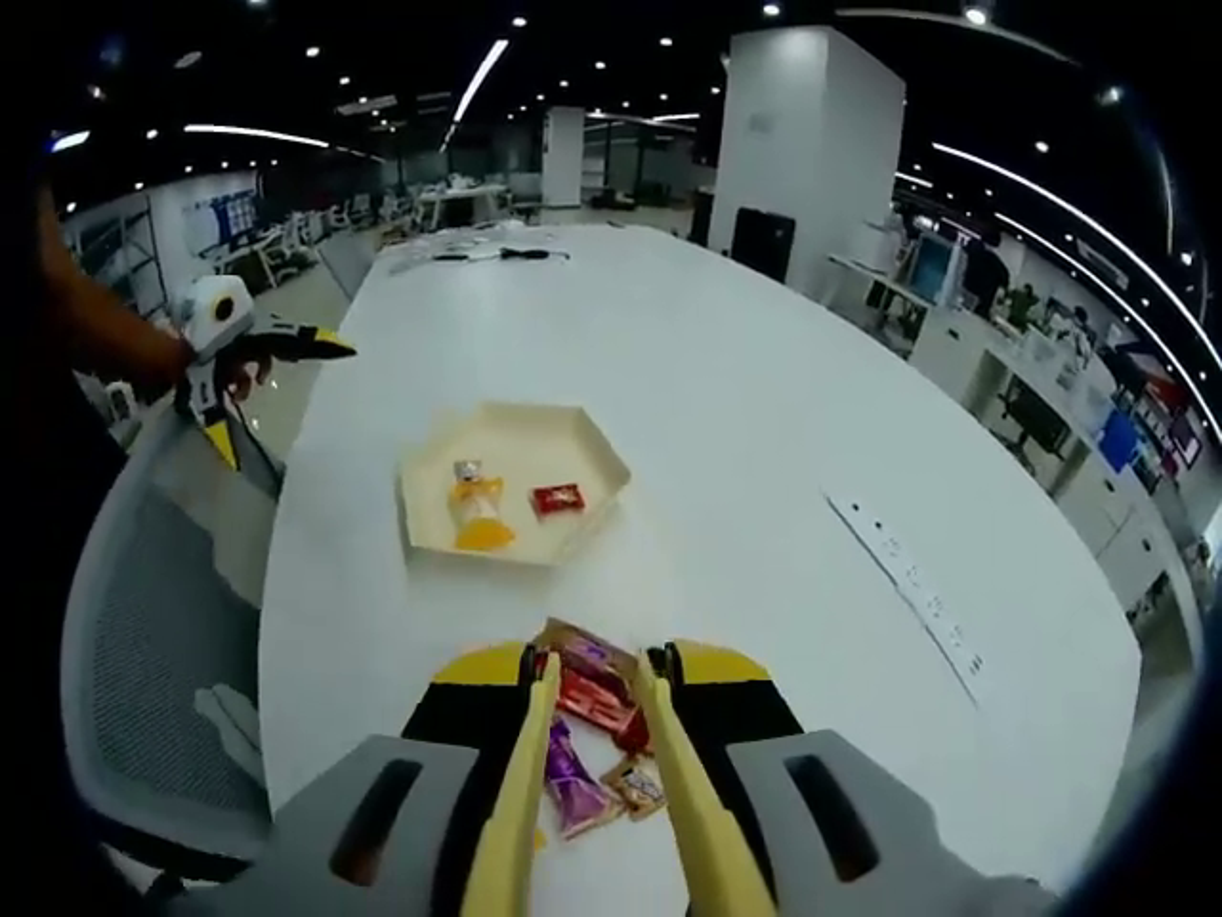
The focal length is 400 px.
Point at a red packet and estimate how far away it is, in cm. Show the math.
Position in the image: (558, 501)
Edges: (531, 504), (582, 494)
Apparent span = √((582 - 531)² + (504 - 494)²) = 52 px
Physical span ≈ 4.6 cm
Distance = focal length · physical span / apparent span = 400 · 4.6 / 52 = 35.4 cm
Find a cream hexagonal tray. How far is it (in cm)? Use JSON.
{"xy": [554, 444], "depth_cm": 42.4}
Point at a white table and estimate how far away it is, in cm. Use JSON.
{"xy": [764, 383], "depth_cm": 57.1}
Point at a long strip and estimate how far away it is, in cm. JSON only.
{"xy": [907, 574], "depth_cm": 31.9}
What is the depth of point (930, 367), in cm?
158.7
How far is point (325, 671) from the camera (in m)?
0.226
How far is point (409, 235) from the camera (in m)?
4.454
